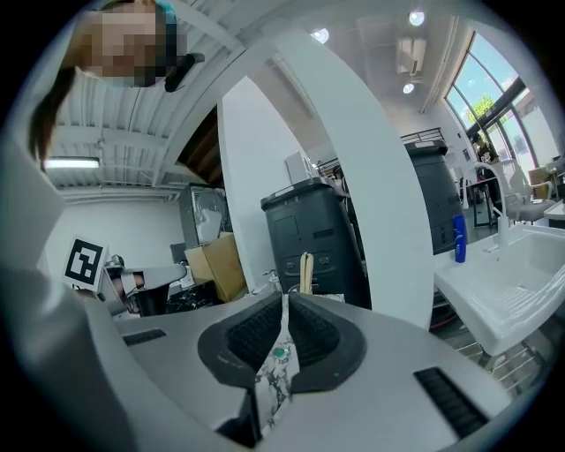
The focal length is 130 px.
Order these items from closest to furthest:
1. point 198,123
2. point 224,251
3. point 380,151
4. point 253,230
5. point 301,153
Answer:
point 380,151, point 224,251, point 253,230, point 198,123, point 301,153

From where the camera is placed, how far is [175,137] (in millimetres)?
1310

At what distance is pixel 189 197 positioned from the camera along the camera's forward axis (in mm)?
1521

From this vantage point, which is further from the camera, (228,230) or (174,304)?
(228,230)

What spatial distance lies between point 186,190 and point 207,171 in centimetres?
87.6

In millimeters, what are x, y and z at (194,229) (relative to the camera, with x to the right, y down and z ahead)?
(-1133, 32, 1492)

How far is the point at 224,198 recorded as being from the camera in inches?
76.16

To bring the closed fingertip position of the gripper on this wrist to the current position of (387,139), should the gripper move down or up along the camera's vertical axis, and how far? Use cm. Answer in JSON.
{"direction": "up", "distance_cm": 31.5}

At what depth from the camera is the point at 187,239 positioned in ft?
5.390

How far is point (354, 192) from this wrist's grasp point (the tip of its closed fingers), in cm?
37.4

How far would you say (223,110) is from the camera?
3.382 feet

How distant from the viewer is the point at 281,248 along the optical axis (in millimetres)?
894

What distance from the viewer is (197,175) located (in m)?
2.151

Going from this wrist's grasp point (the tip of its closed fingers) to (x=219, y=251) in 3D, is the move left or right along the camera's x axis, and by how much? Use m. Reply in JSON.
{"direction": "left", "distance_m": 0.479}

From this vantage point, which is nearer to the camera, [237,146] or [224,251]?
[224,251]

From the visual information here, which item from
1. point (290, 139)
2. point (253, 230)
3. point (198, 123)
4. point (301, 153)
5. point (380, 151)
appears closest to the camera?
point (380, 151)

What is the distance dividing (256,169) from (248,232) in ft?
2.310

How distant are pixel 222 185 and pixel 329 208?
2.452 meters

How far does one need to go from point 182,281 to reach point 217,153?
1.954 m

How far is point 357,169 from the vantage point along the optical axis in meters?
0.355

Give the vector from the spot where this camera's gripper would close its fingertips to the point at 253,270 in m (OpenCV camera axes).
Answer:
(-0.227, 0.273, 0.860)

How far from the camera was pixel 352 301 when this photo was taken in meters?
0.715

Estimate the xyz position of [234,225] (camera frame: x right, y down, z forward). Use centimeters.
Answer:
(-39.2, -1.4, 100.0)

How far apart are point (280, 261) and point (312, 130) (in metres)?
6.072

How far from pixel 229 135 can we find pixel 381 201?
1326 millimetres

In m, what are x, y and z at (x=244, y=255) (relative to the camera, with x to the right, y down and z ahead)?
(-0.307, 0.213, 0.973)
